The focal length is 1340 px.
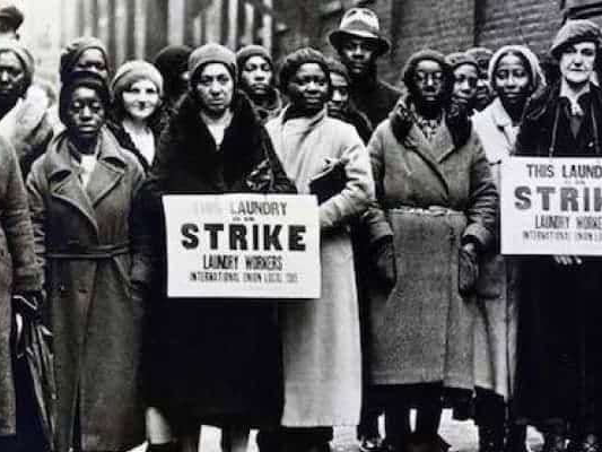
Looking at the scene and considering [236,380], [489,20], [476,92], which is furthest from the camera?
[489,20]

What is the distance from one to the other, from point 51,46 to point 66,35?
19.8 inches

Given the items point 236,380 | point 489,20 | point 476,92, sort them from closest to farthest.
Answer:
point 236,380
point 476,92
point 489,20

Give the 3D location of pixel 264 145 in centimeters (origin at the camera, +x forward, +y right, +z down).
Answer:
(615, -17, -37)

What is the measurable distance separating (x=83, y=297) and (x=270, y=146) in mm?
1110

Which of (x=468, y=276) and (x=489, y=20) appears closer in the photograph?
(x=468, y=276)

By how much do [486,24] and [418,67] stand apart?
5.05m

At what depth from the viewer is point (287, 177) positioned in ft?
20.4

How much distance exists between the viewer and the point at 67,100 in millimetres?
6325

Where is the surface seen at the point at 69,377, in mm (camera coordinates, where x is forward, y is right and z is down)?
(6212, -1072, 703)

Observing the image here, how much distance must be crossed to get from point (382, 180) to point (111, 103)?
4.66ft

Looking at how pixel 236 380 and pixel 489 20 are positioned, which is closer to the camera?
pixel 236 380

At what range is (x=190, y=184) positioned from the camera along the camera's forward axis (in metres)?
6.13

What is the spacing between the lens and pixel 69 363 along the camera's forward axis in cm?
621

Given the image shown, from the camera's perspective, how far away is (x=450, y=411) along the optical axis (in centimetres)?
938

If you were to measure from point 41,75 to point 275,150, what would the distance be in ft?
6.96

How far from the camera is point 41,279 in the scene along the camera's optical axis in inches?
241

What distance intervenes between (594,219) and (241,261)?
1.80 metres

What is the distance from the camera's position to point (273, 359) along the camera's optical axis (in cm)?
612

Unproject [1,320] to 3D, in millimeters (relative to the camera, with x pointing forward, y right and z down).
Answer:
(6046, -1349, 425)

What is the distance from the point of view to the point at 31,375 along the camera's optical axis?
6.14m

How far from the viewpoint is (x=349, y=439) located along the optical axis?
27.3 feet
